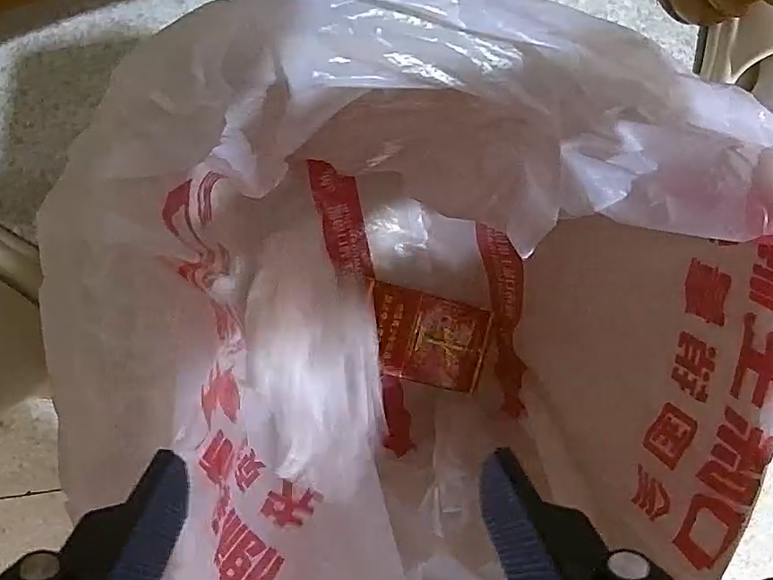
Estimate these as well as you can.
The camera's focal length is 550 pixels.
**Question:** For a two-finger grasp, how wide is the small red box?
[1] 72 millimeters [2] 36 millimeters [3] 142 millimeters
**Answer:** [1] 72 millimeters

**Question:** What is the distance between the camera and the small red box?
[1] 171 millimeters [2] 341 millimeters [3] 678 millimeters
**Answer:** [2] 341 millimeters

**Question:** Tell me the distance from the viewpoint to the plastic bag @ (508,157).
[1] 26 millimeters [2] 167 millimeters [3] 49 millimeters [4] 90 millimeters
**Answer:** [2] 167 millimeters

